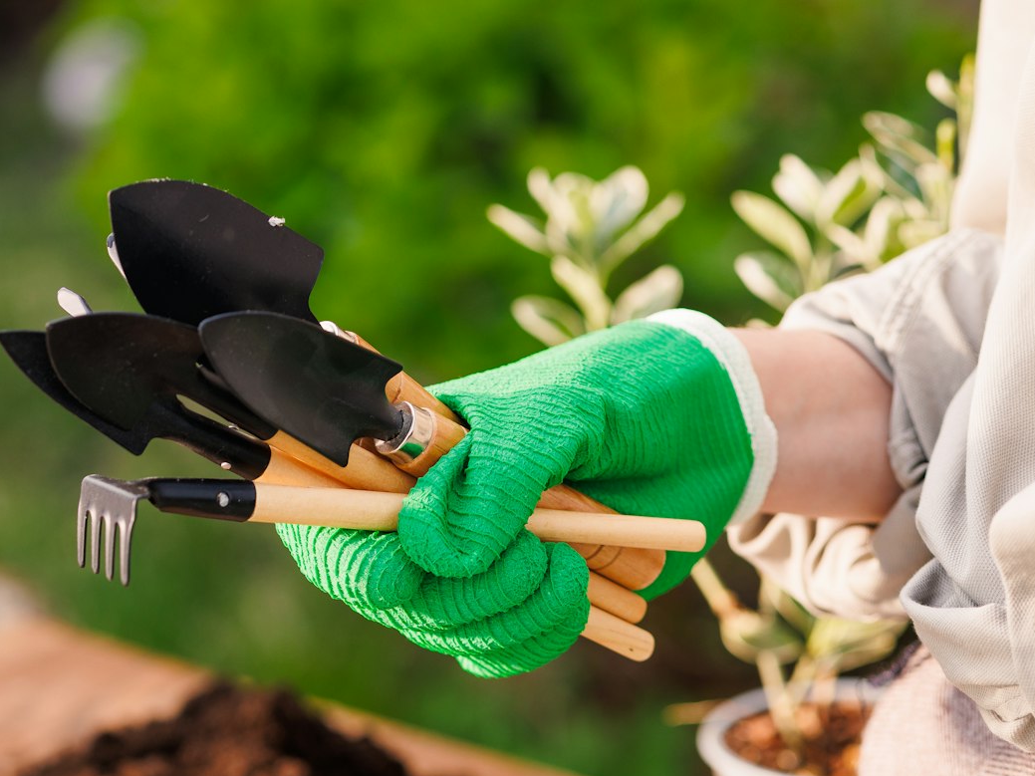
Determine the physical width of the green gardening glove. Give it in millimetres. Leave out the unit. -> 97
Give me the longest visible dimension of the set of gardening tools. Give it in millimetres. Leave out the unit. -> 215
the set of gardening tools, width
Give it in millimetres. Leave out the unit. -> 127
